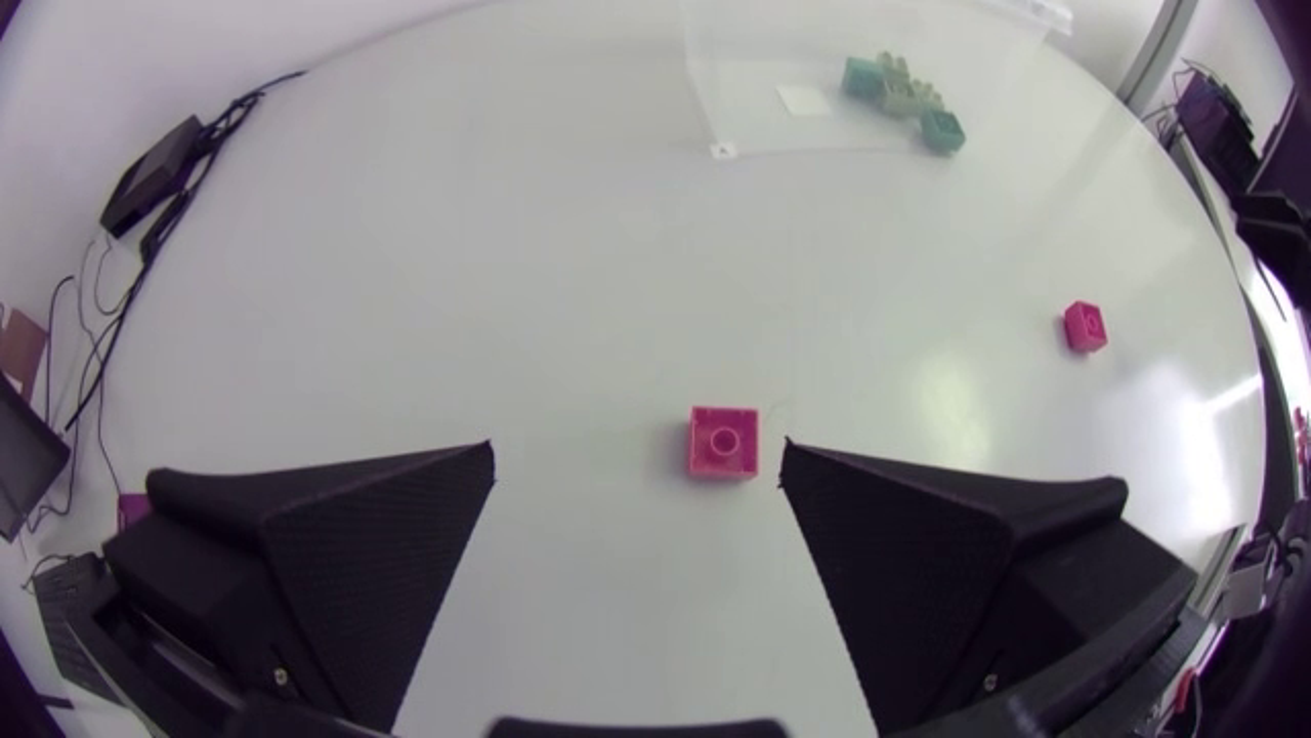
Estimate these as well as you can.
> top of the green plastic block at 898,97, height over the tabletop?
Around 1 inch.
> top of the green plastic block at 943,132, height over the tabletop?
Around 1 inch.
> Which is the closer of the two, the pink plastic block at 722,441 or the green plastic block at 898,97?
The pink plastic block.
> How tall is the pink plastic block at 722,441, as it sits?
Around 1 inch.
